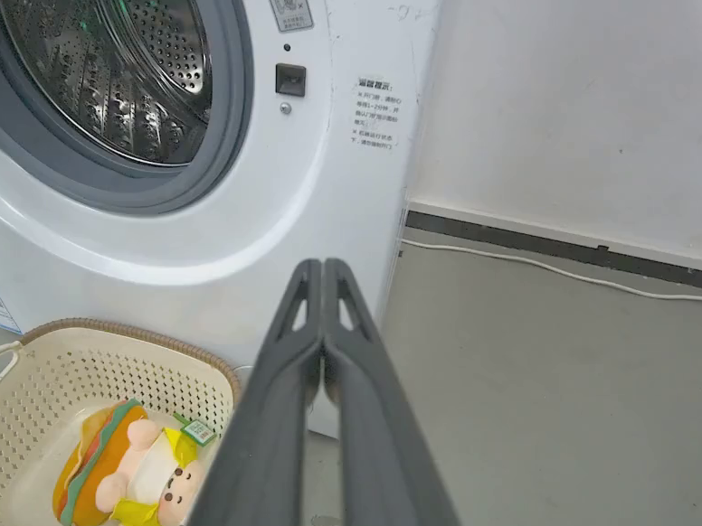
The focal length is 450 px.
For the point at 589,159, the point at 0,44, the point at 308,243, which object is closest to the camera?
the point at 308,243

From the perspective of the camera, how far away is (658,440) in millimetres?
673

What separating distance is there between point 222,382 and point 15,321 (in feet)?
1.220

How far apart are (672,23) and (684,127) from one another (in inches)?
6.84

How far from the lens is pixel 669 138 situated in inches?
30.12

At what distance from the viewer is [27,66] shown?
45.2 cm

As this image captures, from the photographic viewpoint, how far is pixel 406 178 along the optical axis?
0.328 m

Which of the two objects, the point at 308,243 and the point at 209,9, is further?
the point at 308,243

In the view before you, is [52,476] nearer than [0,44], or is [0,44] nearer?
[0,44]

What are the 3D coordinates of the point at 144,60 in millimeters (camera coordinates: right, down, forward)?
(-217, -213, 435)

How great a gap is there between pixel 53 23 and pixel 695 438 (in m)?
0.994

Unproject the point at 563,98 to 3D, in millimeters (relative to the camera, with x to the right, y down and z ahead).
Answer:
(356, -278, 762)

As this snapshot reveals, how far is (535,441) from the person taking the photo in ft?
2.157

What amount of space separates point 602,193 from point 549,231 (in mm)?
115

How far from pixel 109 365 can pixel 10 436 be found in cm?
13.7

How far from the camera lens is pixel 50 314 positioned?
0.580 meters

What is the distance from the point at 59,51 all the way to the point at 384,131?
397 millimetres

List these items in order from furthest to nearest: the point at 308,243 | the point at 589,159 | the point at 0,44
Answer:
the point at 589,159 > the point at 0,44 > the point at 308,243

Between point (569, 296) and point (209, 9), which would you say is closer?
point (209, 9)

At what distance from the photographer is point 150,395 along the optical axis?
0.591 metres

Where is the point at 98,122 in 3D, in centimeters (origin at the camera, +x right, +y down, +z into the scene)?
(-30.5, -17.0, 49.8)

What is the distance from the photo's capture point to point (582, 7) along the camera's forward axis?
675mm

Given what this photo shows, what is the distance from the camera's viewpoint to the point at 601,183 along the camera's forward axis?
84.0 cm
